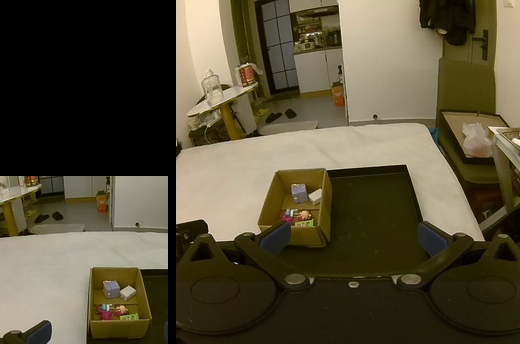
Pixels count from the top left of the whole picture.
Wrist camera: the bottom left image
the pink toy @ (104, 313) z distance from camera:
47.4 centimetres
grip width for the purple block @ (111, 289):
5.0 centimetres
